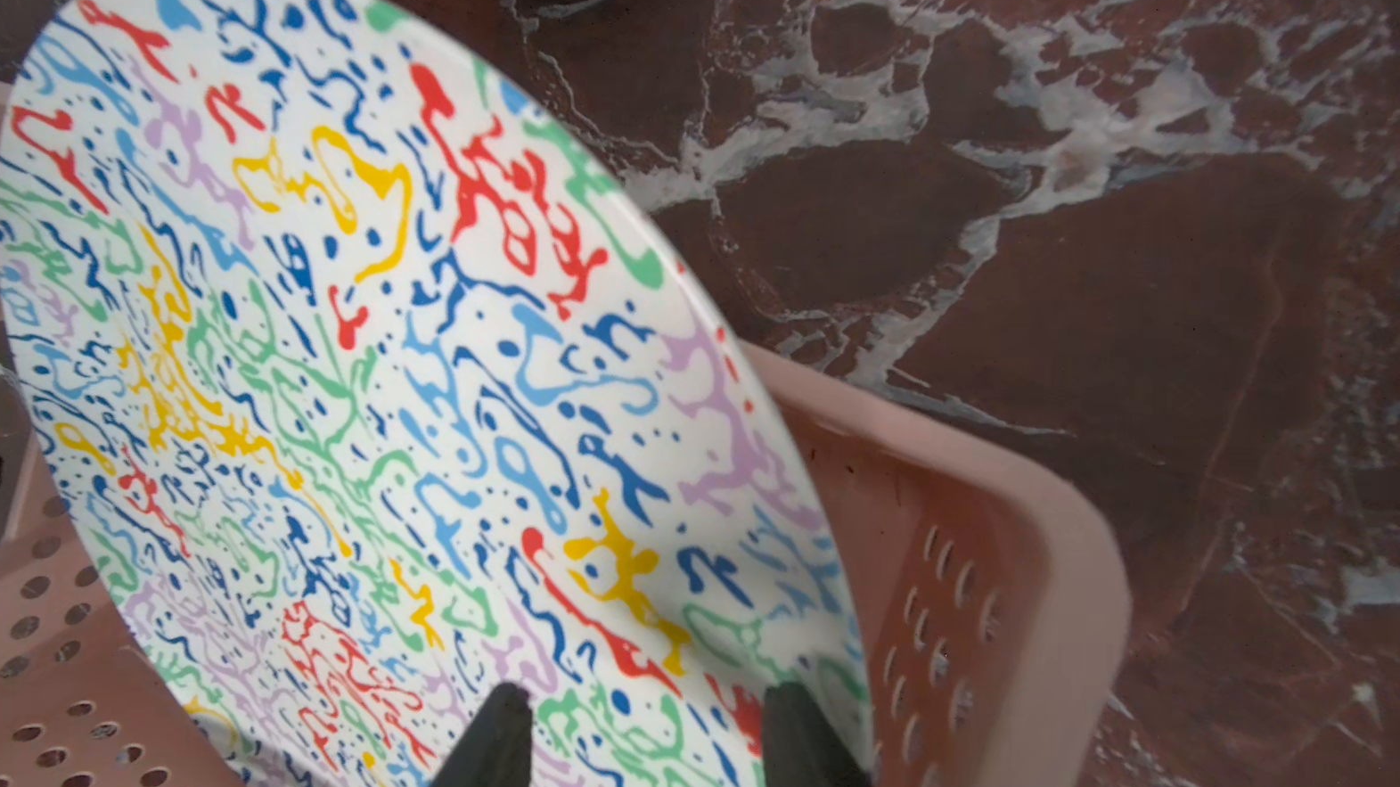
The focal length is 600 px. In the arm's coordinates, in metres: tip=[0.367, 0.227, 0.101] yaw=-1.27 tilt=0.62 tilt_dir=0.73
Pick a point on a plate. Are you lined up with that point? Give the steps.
Plate: at (418, 443)
Going straight down, the gripper lands at: (677, 665)
Offset right in the picture ≈ -0.055 m
Offset up in the picture ≈ 0.038 m
Picture right, in the arm's axes = (cos(yaw), sin(yaw)) = (cos(-1.27), sin(-1.27)) = (0.296, -0.955)
Picture up, in the arm's axes = (-sin(yaw), cos(yaw)) = (0.955, 0.296)
Move = offset right * picture right + offset up * picture up = -0.055 * (0.296, -0.955) + 0.038 * (0.955, 0.296) = (0.020, 0.064) m
Goal = tip + move = (0.367, 0.227) + (0.020, 0.064) = (0.387, 0.291) m
Distance to move = sqrt(0.020^2 + 0.064^2) = 0.067 m
Lined up (within 0.02 m)? 0.067 >= 0.02, so no
